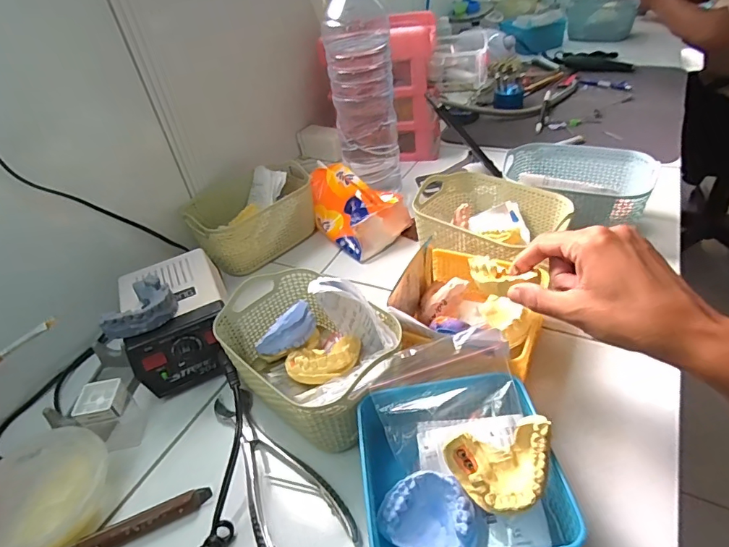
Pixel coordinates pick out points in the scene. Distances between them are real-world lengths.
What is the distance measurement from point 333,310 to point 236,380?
0.378 ft

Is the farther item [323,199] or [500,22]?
[500,22]

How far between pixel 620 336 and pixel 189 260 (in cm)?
41.9

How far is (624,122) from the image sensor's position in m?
0.815

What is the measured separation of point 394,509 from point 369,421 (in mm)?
64

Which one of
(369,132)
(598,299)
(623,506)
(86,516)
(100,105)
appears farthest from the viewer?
(100,105)

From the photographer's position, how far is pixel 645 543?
313mm

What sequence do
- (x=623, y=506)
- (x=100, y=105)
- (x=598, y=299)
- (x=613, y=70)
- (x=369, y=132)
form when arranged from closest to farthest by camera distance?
(x=598, y=299), (x=623, y=506), (x=369, y=132), (x=100, y=105), (x=613, y=70)

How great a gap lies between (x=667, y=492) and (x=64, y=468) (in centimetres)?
48.8

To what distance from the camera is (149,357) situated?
424mm

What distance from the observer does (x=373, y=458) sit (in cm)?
34.7

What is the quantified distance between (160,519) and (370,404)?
193mm

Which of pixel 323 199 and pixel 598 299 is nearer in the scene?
pixel 598 299

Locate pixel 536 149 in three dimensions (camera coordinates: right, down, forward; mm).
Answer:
(232, -168, 612)

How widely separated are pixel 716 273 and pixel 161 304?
70.87 inches

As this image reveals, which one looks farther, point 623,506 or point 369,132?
point 369,132

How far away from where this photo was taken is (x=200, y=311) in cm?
44.1

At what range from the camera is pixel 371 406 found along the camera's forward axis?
35.6 cm

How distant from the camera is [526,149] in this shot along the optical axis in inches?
24.21

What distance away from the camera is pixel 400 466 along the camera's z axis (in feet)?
1.141

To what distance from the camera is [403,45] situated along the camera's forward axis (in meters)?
0.690

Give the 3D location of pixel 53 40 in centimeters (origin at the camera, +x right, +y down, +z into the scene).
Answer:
(-53.3, -39.8, 77.6)

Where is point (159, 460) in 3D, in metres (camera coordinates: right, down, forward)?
(-0.193, 0.176, 0.426)
